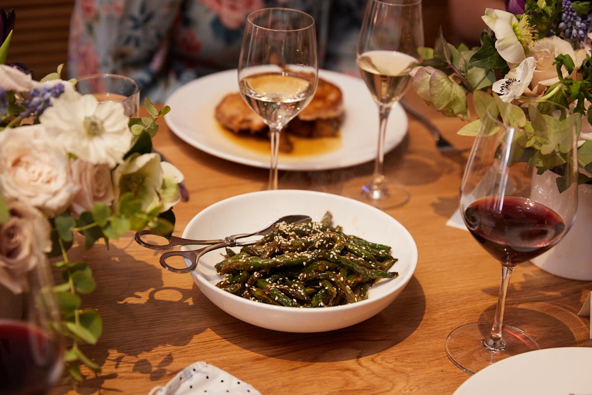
Input: Please work out how wide the wine glass @ (514, 211) is. Use a full sentence.
Output: The breadth of the wine glass @ (514, 211) is about 9 cm.
Input: Out of the metal serving tongs and the white dinner plate @ (232, 149), which is closer in? Use a full sentence.
Output: Between the metal serving tongs and the white dinner plate @ (232, 149), the one that comes first in depth is the metal serving tongs.
Input: Which is greater in size, the wine glass @ (514, 211) or the white dinner plate @ (232, 149)? Use a full sentence.
Output: Setting the wine glass @ (514, 211) against the white dinner plate @ (232, 149), the bigger one is the white dinner plate.
Input: Compute the real length of the white bowl. Use a full sentence.
Output: The span of the white bowl along its longest direction is 21 cm.
Input: I'm trying to tell which is farther from the camera, the white bowl or the wine glass @ (514, 211). Use a full sentence.
Output: When the white bowl and the wine glass @ (514, 211) are compared by camera distance, the farther is the white bowl.
